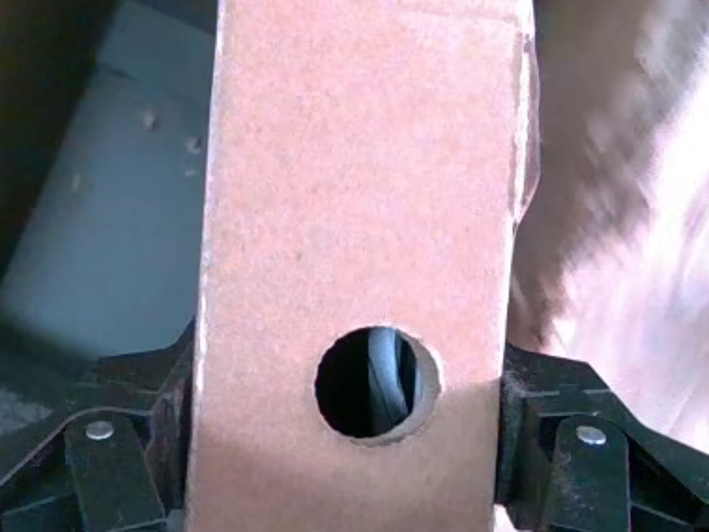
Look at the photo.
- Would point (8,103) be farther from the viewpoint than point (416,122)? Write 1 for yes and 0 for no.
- 1
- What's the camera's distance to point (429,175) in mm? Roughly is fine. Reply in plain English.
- Roughly 135 mm.
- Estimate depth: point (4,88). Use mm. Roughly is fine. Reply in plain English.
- Roughly 443 mm from the viewpoint.
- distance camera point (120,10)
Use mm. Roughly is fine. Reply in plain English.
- I'd say 478 mm.
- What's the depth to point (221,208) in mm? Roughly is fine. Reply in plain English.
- Looks like 131 mm.
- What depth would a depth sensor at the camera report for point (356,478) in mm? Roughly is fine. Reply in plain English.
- Estimated at 132 mm.
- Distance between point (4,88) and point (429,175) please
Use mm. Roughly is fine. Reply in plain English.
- About 380 mm, straight-line.
